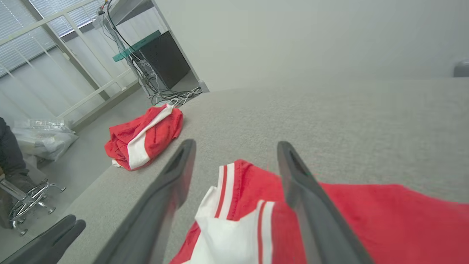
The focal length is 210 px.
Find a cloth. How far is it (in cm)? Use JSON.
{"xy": [140, 138], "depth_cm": 36.7}
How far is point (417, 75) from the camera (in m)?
0.48
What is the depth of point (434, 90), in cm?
23.3
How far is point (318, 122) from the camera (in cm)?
26.6
